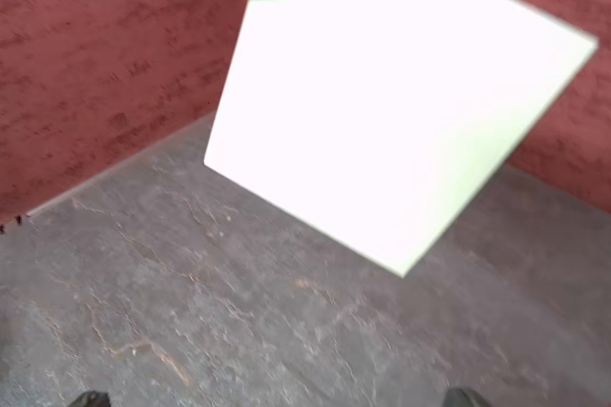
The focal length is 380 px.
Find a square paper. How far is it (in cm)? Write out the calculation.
Pixel: (399, 72)
Edges: (241, 30), (503, 159)
Size in the image = √((503 - 241)² + (159 - 30)²) = 292 px
True size ≈ 11.8 cm
Depth = focal length · true size / size in the image = 380 · 11.8 / 292 = 15.4 cm
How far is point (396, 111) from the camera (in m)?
0.155
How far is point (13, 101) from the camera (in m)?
0.629
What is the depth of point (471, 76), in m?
0.140
